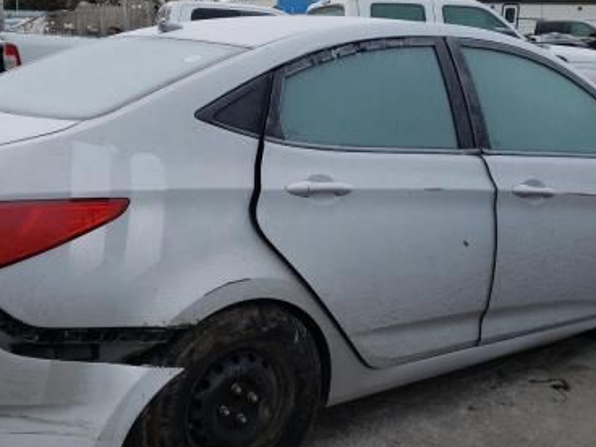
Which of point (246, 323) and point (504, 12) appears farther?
point (504, 12)

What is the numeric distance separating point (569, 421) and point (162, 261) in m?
1.99

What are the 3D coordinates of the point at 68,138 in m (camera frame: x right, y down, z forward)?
(-0.66, -0.25, 2.54)

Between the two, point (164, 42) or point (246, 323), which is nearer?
point (246, 323)

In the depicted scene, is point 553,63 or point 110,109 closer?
point 110,109

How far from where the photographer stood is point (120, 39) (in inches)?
143

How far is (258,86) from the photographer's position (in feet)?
9.62

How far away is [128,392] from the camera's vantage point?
250 centimetres

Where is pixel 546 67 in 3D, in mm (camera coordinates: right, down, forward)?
(1087, -683, 3894)

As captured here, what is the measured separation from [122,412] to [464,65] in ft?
6.46

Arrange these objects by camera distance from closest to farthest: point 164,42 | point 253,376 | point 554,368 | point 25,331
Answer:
point 25,331 < point 253,376 < point 164,42 < point 554,368

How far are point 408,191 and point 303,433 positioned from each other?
3.07 ft

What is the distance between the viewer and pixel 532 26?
112 ft

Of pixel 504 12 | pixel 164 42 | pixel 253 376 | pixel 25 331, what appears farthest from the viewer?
pixel 504 12

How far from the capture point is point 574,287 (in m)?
3.90

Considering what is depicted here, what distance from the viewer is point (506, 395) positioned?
389cm

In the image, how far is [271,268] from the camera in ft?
9.18

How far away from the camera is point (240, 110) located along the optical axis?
2866mm

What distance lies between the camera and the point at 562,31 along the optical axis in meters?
28.8

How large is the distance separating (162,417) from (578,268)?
2102 millimetres

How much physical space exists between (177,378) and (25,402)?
442 mm

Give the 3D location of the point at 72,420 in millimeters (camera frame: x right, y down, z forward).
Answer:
(-636, 554, 2452)

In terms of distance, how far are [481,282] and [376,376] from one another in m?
0.58
